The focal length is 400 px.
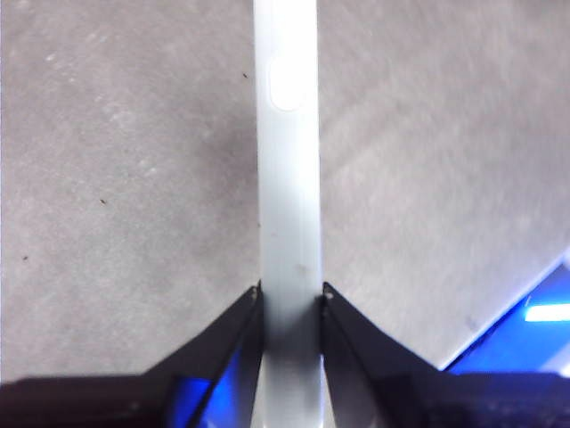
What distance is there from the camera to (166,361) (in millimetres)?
84

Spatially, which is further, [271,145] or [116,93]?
[116,93]

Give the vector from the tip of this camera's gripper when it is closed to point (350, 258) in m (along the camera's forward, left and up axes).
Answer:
(0.166, -0.041, -0.002)

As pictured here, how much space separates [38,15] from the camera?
352mm

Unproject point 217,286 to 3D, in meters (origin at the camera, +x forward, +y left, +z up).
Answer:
(0.295, 0.054, -0.053)

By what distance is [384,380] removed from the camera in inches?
2.84

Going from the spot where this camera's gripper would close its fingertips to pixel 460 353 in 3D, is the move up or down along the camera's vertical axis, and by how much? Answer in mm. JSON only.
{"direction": "down", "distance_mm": 64}

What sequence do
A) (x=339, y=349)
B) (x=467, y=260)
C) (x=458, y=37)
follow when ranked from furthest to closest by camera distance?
(x=458, y=37), (x=467, y=260), (x=339, y=349)

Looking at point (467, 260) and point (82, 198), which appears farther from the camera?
point (82, 198)

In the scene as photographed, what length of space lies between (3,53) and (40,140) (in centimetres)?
9.3

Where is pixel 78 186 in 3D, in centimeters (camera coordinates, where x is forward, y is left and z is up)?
(31.9, 16.7, 2.2)

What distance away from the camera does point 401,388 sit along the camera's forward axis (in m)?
0.061

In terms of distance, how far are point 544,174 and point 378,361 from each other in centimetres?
26.6

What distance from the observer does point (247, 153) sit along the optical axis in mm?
310

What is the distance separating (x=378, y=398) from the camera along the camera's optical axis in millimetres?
71

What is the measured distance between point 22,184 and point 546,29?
423 mm

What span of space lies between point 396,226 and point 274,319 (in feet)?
0.635

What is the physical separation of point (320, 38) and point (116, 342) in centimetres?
27.8

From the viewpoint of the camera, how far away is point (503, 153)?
29.1cm

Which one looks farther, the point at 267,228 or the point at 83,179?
the point at 83,179

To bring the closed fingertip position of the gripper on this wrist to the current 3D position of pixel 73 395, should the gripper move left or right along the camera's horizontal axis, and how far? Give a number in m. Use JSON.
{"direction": "left", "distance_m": 0.030}

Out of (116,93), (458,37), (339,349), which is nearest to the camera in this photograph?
(339,349)

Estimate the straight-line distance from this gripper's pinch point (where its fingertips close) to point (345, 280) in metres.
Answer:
0.169

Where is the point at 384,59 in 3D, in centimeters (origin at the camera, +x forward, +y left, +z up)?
(31.3, -7.1, 12.0)

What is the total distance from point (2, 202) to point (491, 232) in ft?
1.222

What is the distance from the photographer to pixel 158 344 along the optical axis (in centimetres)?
29.2

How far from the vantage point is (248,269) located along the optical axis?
29.5 centimetres
